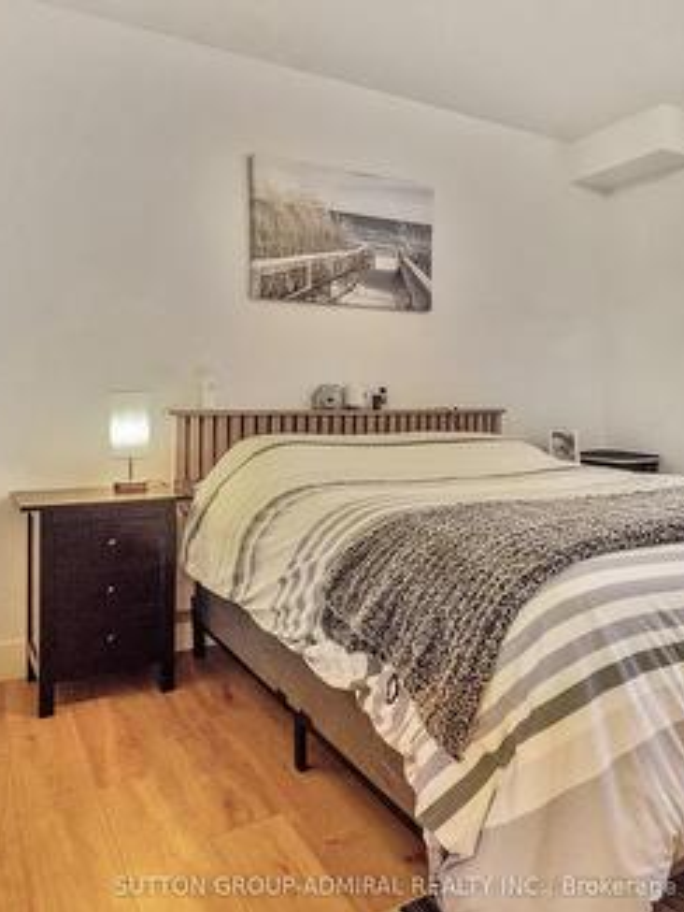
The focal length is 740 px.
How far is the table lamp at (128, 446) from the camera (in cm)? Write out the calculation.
Edges: (129, 394), (129, 495)
Actual span ≈ 37.5 cm
Span in pixels = 495 - 394 = 101 px
Distance from the camera = focal length * actual span / span in pixels = 740 * 37.5 / 101 = 274.8 cm
